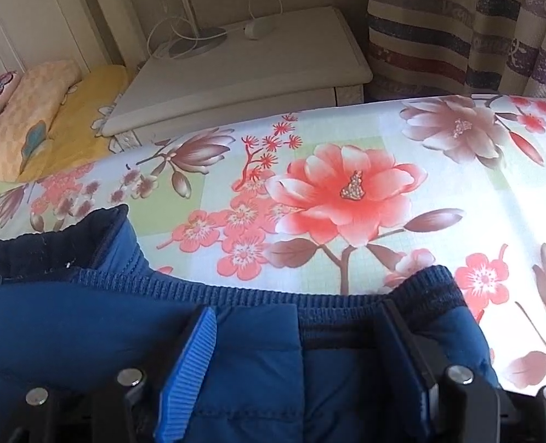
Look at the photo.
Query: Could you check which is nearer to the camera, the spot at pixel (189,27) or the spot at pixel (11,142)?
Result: spot at pixel (11,142)
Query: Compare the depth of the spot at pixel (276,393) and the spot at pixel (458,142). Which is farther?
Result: spot at pixel (458,142)
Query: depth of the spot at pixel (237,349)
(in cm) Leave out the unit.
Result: 12.1
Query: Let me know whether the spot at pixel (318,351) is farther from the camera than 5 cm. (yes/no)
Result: Yes.
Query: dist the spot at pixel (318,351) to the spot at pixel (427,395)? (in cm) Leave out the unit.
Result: 5.7
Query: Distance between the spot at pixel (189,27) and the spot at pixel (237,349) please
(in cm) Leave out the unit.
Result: 88.5
